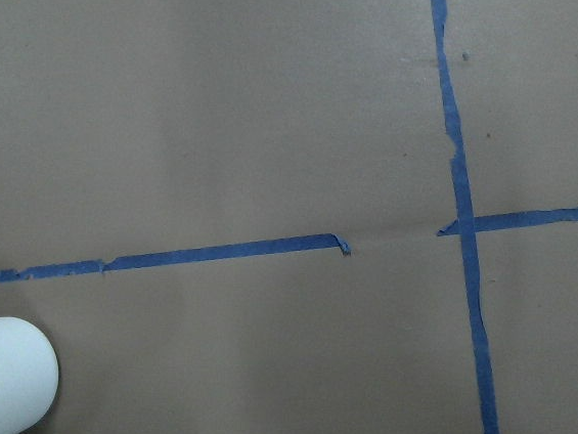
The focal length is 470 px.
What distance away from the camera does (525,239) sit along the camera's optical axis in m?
0.304

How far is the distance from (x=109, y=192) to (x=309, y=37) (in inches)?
7.54

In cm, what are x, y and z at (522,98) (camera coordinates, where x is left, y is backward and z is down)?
(-15.4, -30.8, -7.8)

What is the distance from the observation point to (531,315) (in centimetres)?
30.2

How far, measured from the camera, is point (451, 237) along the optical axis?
1.030 ft

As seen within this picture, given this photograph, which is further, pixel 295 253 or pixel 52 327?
pixel 52 327

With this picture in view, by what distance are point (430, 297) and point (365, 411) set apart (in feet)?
0.294

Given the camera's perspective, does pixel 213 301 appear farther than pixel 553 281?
Yes

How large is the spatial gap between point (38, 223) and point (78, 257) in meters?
0.045

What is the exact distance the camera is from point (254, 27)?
350 mm

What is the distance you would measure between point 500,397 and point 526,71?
0.214m

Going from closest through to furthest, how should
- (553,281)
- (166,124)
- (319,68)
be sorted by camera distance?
(553,281) → (319,68) → (166,124)

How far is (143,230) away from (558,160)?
0.967 ft

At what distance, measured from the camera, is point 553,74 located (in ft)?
1.001

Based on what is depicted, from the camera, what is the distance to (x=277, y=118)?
34.3cm

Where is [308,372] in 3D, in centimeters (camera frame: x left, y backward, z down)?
(-1.4, -33.1, 10.8)

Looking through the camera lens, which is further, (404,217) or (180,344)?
(180,344)

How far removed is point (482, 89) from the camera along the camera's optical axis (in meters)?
0.314

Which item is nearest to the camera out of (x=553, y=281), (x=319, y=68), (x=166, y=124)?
(x=553, y=281)

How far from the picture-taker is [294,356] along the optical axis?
0.333 m

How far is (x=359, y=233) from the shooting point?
0.327 metres

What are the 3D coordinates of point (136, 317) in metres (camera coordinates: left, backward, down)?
(0.115, -0.360, 0.076)
